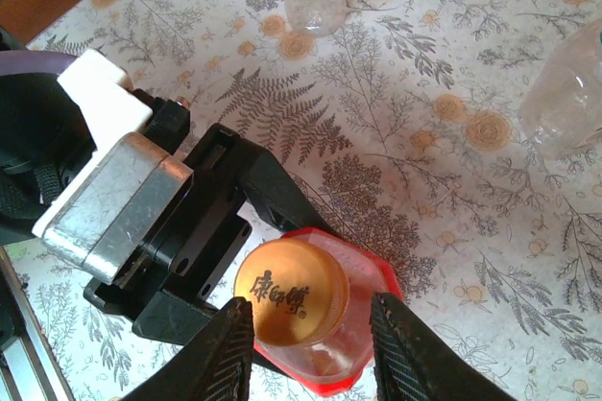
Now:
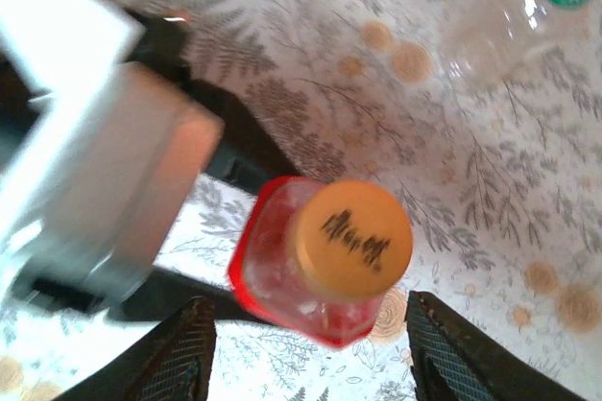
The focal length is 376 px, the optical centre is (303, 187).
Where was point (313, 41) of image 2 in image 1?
[386, 119]
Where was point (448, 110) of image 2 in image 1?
[535, 176]
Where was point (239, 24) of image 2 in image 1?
[318, 110]
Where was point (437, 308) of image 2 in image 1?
on the gripper
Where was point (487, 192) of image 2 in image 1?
[592, 267]
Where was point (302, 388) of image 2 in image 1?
out of view
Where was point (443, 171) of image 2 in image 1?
[532, 242]
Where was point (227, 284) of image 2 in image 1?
hidden
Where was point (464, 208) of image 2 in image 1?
[563, 285]
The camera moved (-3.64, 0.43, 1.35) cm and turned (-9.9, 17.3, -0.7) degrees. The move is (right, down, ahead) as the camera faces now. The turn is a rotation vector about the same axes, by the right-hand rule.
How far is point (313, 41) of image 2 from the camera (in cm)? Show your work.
Match in image 1: (386, 119)
Lens distortion: small
Without the rotation = (386, 119) rotated by (9.9, -17.3, 0.7) degrees = (273, 51)
Disparity in x = 273 - 313 = -40 px
Pixels from centre = 273 - 303 = -30 px
Depth = (focal length * move right - pixels from centre * move ahead) / disparity = (376 * (-3.64) - (-30) * 1.35) / (-40) = (-1368.64 - (-40.5)) / (-40) = -1328.14 / (-40) = 33.2 cm
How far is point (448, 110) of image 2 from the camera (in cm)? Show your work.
Match in image 1: (535, 176)
Lens distortion: small
Without the rotation = (535, 176) rotated by (9.9, -17.3, 0.7) degrees = (402, 117)
Disparity in x = 402 - 448 = -46 px
Pixels from centre = 402 - 303 = 99 px
Depth = (focal length * move right - pixels from centre * move ahead) / disparity = (376 * (-3.64) - 99 * 1.35) / (-46) = (-1368.64 - 133.65) / (-46) = -1502.29 / (-46) = 32.7 cm
